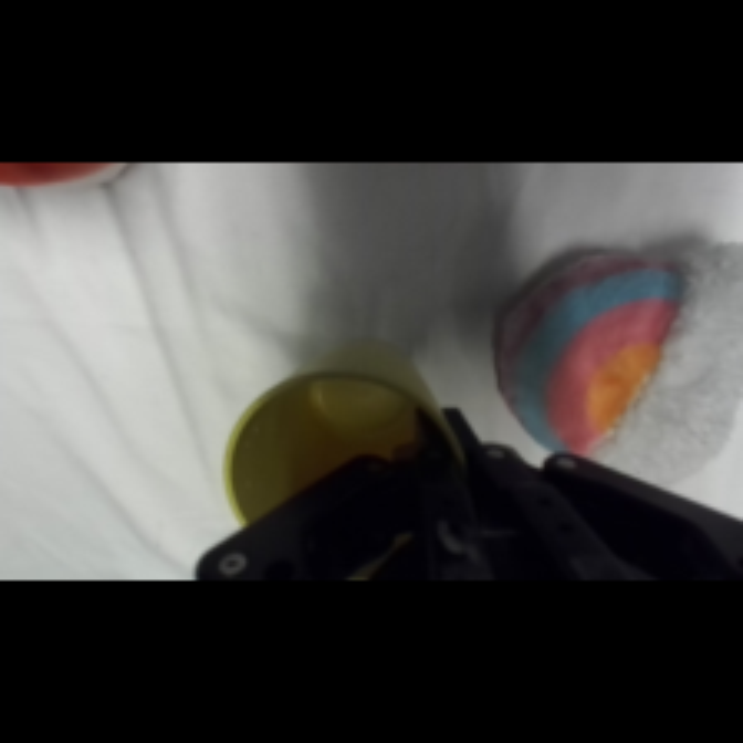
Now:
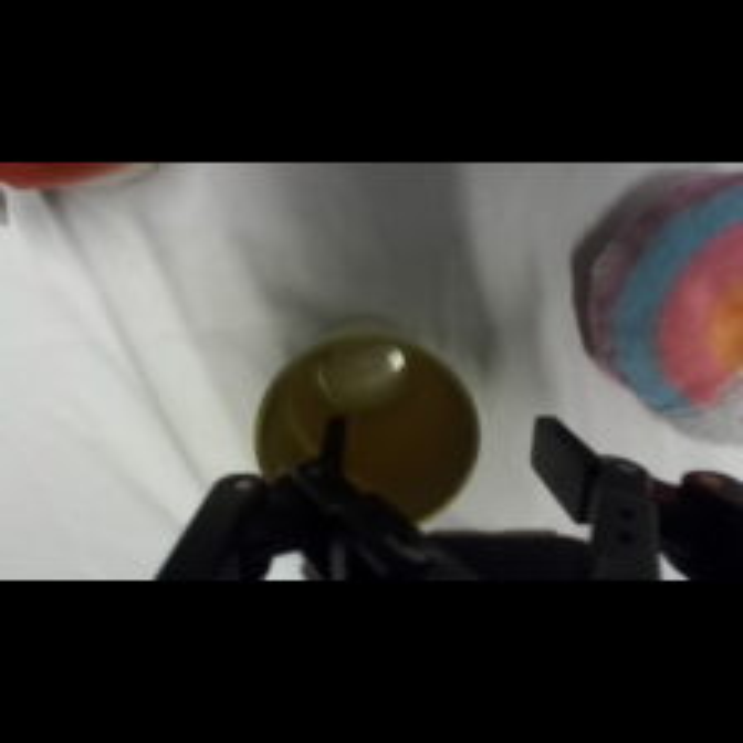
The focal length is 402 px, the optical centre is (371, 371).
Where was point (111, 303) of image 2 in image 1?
[76, 291]
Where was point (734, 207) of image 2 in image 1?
[619, 291]
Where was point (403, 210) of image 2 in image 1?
[347, 246]
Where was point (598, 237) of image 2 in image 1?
[519, 293]
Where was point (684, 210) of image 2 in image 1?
[582, 286]
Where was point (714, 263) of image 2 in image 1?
[596, 337]
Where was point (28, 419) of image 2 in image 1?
out of view
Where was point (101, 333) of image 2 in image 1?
[64, 317]
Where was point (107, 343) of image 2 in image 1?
[69, 326]
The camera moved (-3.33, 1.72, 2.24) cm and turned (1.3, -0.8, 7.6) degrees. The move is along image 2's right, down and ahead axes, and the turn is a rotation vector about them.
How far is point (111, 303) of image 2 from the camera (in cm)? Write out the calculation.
Match in image 1: (76, 291)
Lens distortion: small
With the camera's turn undone = (76, 291) rotated by (-1.3, 0.8, -7.6) degrees = (78, 340)
Disparity in y = 340 - 303 = 37 px
Pixels from centre = 340 - 371 = -31 px
Depth = (focal length · move down - pixels from centre · move ahead) / disparity = (402 · 1.72 - (-31) · 2.24) / 37 = (691.44 - (-69.44)) / 37 = 760.88 / 37 = 20.6 cm
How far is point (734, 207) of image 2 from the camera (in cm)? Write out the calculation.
Match in image 1: (619, 291)
Lens distortion: small
With the camera's turn undone = (619, 291) rotated by (-1.3, 0.8, -7.6) degrees = (613, 267)
Disparity in x = 613 - 734 = -121 px
Pixels from centre = 613 - 371 = 242 px
Depth = (focal length · move right - pixels from centre · move ahead) / disparity = (402 · (-3.33) - 242 · 2.24) / (-121) = (-1338.66 - 542.08) / (-121) = -1880.74 / (-121) = 15.5 cm
